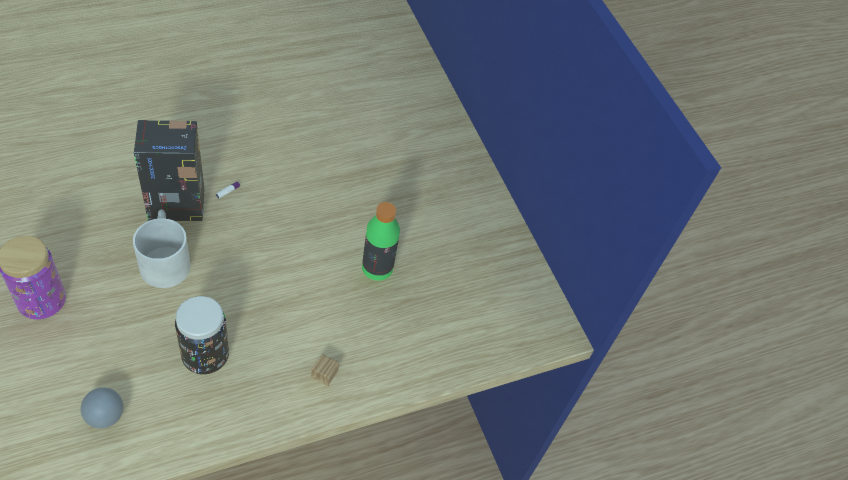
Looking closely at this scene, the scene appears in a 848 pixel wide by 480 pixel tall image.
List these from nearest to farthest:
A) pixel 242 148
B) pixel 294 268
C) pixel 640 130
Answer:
pixel 640 130, pixel 294 268, pixel 242 148

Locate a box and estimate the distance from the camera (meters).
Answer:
[170,169], 1.360 meters

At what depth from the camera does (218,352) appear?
127.5 cm

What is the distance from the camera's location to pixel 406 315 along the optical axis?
55.82 inches

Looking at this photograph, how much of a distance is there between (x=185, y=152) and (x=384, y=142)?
1.360ft

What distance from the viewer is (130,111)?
1.593 metres

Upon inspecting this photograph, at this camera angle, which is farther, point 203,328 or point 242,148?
point 242,148

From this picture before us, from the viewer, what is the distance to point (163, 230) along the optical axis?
1.393 m

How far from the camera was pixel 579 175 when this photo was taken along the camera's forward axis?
1.341 metres

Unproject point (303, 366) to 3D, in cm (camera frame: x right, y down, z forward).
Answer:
(-18.3, 19.3, 134.2)

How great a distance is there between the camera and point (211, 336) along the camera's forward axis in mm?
1236

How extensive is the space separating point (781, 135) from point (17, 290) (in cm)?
229.0

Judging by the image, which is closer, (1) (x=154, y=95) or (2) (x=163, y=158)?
(2) (x=163, y=158)

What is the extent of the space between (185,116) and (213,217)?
237 mm

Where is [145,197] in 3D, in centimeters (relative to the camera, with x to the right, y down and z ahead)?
(-44.5, -6.8, 140.9)

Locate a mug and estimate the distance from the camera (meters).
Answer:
(162, 245), 1.425 meters

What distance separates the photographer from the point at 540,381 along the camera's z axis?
65.23 inches

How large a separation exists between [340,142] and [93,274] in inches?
19.31

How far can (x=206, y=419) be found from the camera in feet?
4.177
